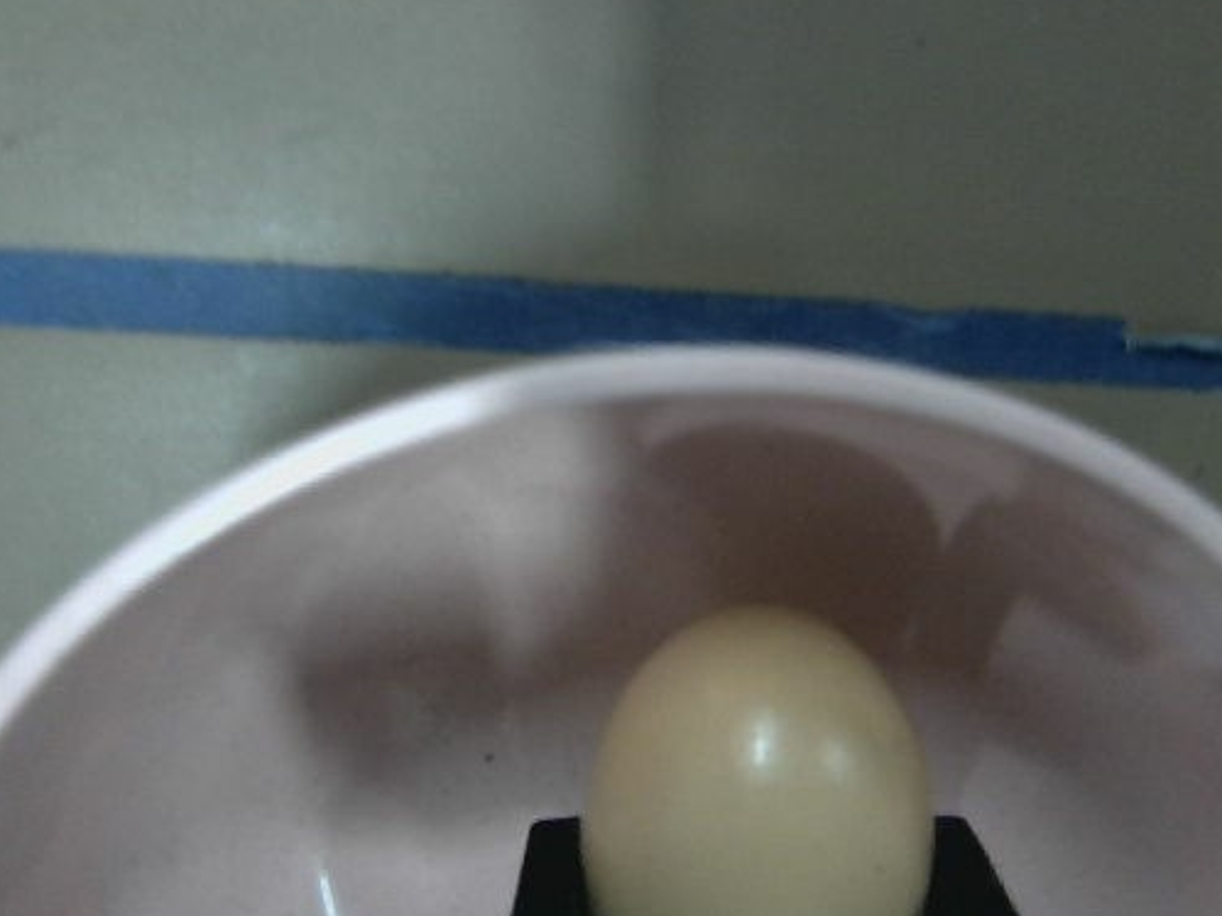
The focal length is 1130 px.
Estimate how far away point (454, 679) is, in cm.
16.8
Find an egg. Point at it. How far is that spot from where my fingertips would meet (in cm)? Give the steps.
Where the fingertips would meet: pixel (745, 888), depth ~ 16.0 cm
Egg: pixel (757, 826), depth ~ 13.2 cm
Ahead = object depth - fingertip depth = 13.2 - 16.0 = -2.8 cm
Right of the fingertips ~ -0.1 cm
Down from the fingertips ~ -1.8 cm
Total distance = sqrt(ahead**2 + right**2 + down**2) = sqrt((-2.8)**2 + (-0.1)**2 + (-1.8)**2) = 3.3 cm
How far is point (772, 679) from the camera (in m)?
0.138
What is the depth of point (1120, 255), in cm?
16.9
